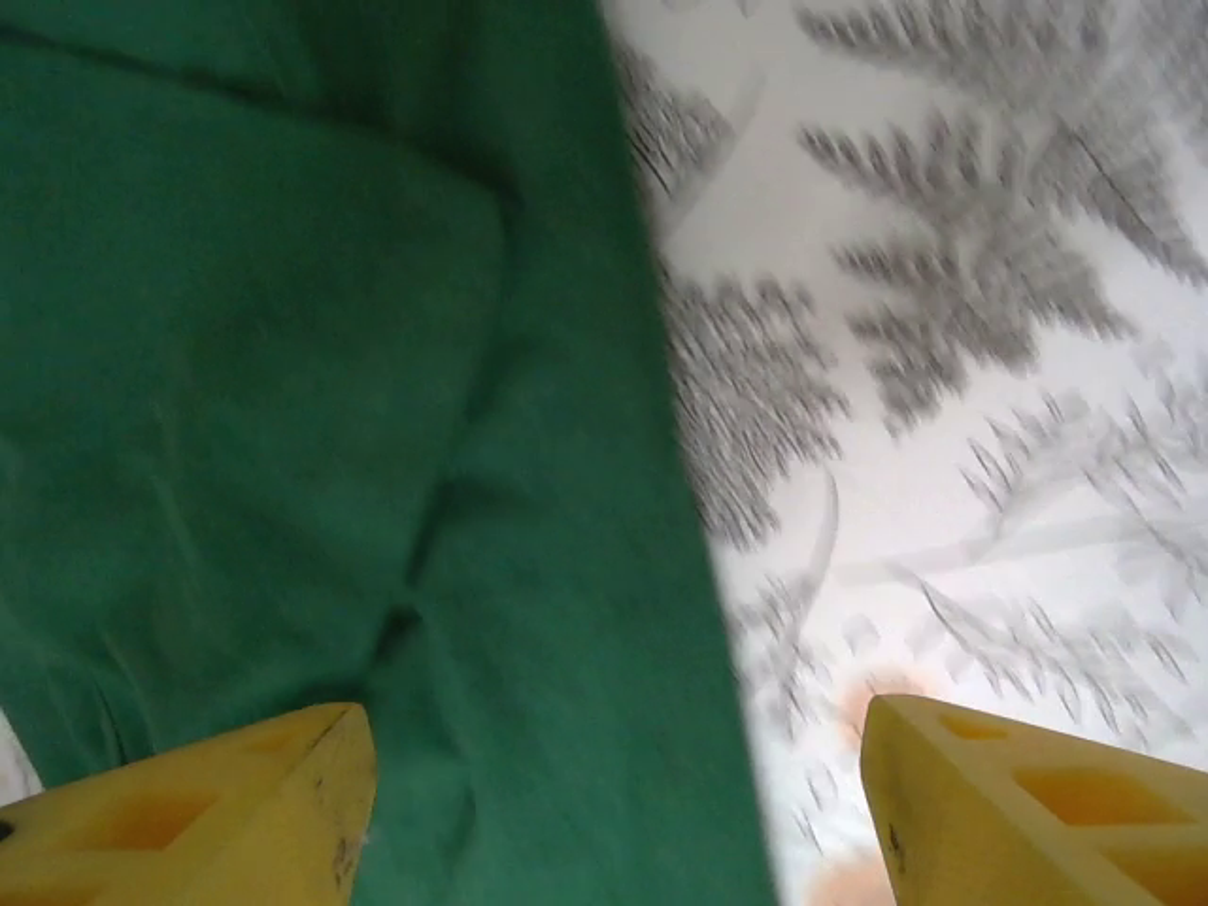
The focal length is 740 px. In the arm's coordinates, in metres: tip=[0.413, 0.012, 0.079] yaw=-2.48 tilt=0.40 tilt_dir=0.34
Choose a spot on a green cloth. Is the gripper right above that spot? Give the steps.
Green cloth: at (336, 438)
Where the gripper would land: (733, 534)
Gap right in the image ≈ -0.079 m
Gap up in the image ≈ 0.019 m
Image right, in the arm's axes = (cos(yaw), sin(yaw)) = (cos(-2.48), sin(-2.48)) = (-0.789, -0.614)
Image up, in the arm's axes = (-sin(yaw), cos(yaw)) = (0.614, -0.789)
Move = gap right · image right + gap up · image up = -0.079 · (-0.789, -0.614) + 0.019 · (0.614, -0.789) = (0.074, 0.034) m
Target = tip + move = (0.413, 0.012) + (0.074, 0.034) = (0.487, 0.046) m
Distance to move = √(0.074² + 0.034²) = 0.081 m
Lined up (within 0.02 m)? 0.081 ≥ 0.02, so no
